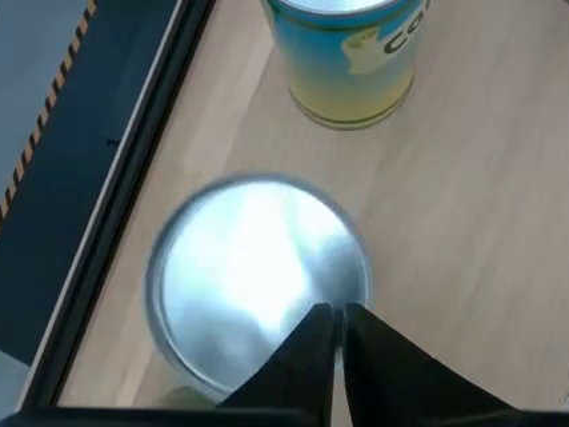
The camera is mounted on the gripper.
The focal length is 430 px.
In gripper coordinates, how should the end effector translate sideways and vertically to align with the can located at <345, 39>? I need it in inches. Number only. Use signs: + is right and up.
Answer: (0.3, 2.8)
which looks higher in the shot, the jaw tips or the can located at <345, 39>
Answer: the can located at <345, 39>
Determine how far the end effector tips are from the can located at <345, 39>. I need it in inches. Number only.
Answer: 3.8
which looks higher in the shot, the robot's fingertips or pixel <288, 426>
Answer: the robot's fingertips
